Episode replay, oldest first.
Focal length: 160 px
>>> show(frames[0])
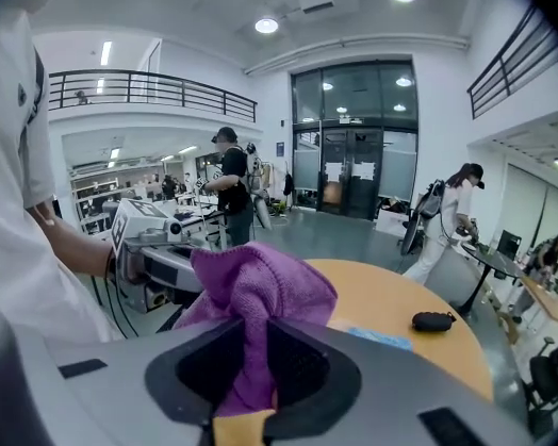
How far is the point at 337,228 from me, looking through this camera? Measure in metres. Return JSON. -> {"answer_m": 3.71}
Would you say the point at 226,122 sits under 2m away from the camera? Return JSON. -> {"answer": false}
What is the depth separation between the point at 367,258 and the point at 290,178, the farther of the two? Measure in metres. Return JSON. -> {"answer_m": 2.24}
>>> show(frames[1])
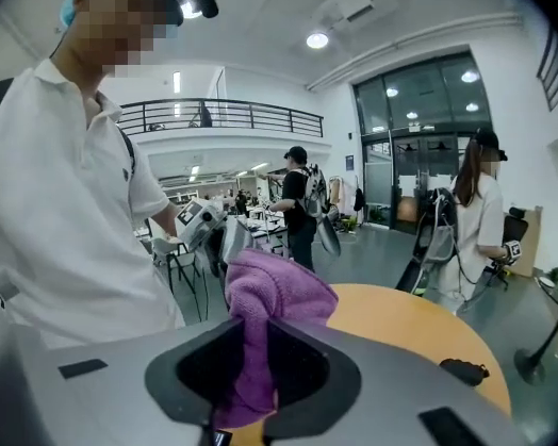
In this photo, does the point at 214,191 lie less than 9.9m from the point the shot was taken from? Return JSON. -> {"answer": true}
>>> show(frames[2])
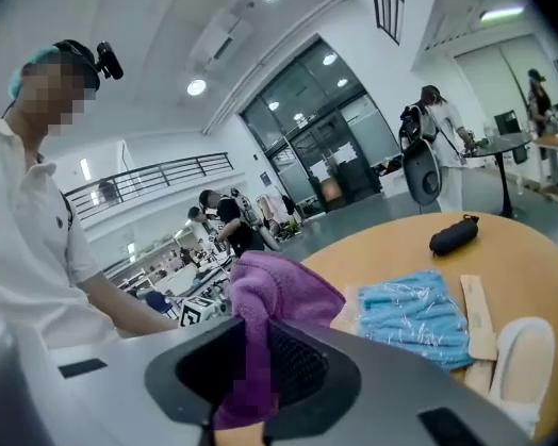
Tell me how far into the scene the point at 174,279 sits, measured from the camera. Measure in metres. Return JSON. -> {"answer_m": 1.38}
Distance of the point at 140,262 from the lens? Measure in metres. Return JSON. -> {"answer_m": 3.04}
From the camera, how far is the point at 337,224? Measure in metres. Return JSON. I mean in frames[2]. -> {"answer_m": 3.61}
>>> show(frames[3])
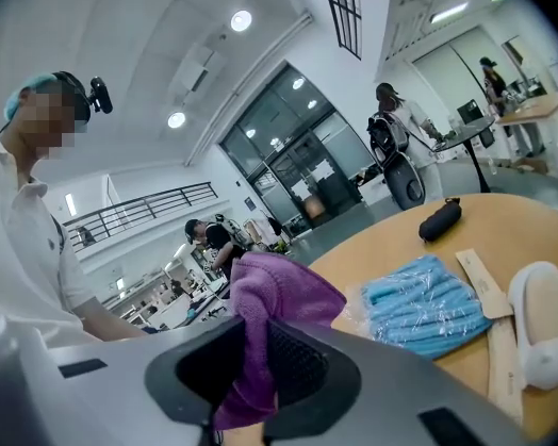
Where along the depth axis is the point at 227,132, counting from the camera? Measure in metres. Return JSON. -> {"answer_m": 5.06}
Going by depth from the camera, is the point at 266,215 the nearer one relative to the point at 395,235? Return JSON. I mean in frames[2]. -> {"answer": false}
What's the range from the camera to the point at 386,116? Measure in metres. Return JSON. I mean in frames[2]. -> {"answer_m": 3.14}
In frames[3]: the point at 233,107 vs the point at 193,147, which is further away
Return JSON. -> {"answer": "point at 193,147"}
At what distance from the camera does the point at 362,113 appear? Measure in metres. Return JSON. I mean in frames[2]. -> {"answer_m": 3.52}
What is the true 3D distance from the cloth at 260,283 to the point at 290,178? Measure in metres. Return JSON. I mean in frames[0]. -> {"answer_m": 4.81}
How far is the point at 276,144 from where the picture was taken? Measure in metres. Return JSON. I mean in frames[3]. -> {"answer_m": 4.74}
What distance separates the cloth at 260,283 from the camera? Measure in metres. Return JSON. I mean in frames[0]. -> {"answer_m": 0.10}
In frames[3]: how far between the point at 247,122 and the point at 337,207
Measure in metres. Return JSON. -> {"answer_m": 3.92}
